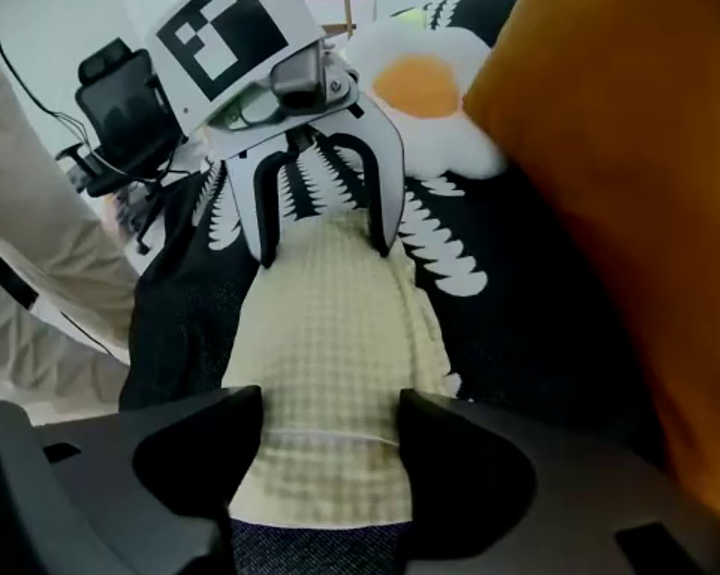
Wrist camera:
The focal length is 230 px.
measured depth of the spot at pixel column 352, row 451: 3.7 in.
the spot at pixel column 431, row 162 distance from viewpoint: 10.5 in.
the spot at pixel column 500, row 394 distance to camera: 5.6 in.
relative depth the spot at pixel column 222, row 270 wrt the spot at pixel column 333, row 469: 5.1 in.
the spot at pixel column 313, row 204 distance to camera: 10.6 in.
camera depth of the spot at pixel column 473, row 250: 8.4 in.
spatial distance the spot at pixel column 431, row 162 to the spot at pixel column 222, row 270: 11.3 in.
